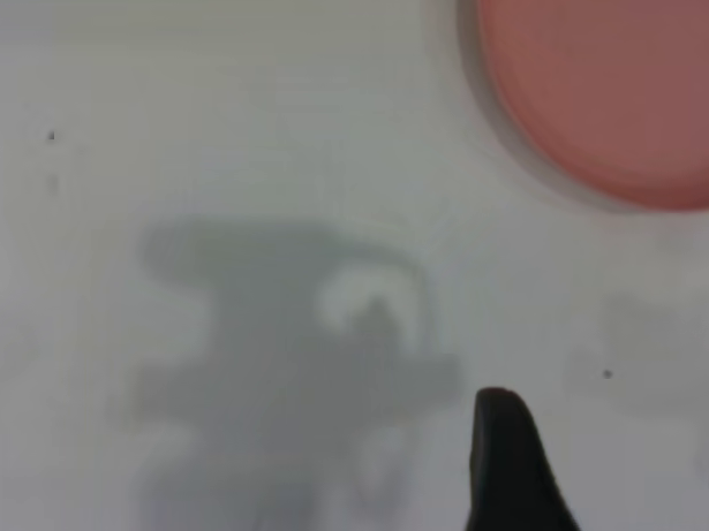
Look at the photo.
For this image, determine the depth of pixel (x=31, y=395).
13.4 in.
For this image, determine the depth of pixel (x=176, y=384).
13.6 in.
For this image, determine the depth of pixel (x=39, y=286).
13.4 in.
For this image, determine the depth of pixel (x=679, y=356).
14.7 in.
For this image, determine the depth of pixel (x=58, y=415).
13.4 in.
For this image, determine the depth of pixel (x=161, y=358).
13.6 in.
